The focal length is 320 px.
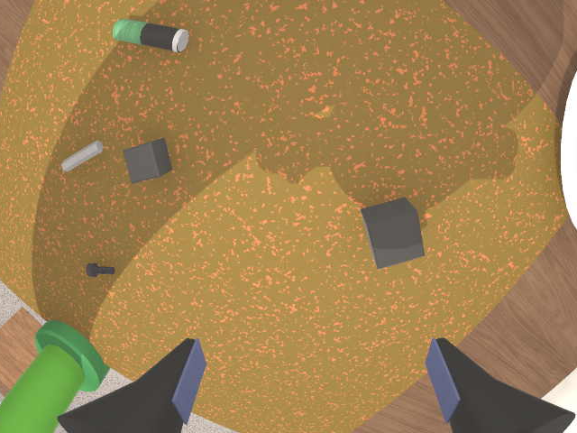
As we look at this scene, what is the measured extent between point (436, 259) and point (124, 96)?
0.241 m

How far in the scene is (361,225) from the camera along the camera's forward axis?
20.3 cm

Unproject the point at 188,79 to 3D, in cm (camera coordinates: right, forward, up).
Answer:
(-6.3, 17.8, 8.3)

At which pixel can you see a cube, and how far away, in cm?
(148,161), 17.6 cm

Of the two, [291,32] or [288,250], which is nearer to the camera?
[291,32]

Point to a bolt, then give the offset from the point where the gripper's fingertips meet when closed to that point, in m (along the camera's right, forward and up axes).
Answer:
[97, 270], offset (-0.163, 0.123, 0.005)

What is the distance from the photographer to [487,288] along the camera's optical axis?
0.698 ft

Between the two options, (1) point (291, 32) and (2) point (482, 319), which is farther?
(2) point (482, 319)

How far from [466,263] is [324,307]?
4.35 inches

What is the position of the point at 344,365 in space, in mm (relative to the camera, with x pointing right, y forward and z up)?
(45, 248, -127)

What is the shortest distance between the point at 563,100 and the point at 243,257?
258 mm

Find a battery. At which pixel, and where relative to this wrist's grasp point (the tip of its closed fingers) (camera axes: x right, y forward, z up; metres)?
(151, 34), offset (-0.092, 0.055, 0.153)

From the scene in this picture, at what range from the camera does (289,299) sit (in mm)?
227

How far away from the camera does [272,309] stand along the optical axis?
0.231m

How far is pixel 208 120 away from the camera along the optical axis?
0.186 metres

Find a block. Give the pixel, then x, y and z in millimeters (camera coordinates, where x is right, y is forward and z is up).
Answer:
[393, 232], at (58, 171, -9)

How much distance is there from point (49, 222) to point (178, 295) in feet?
0.440

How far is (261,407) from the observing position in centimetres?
27.7

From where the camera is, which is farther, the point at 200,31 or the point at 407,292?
the point at 407,292

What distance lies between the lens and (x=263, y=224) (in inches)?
8.16

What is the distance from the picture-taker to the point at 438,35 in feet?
0.510
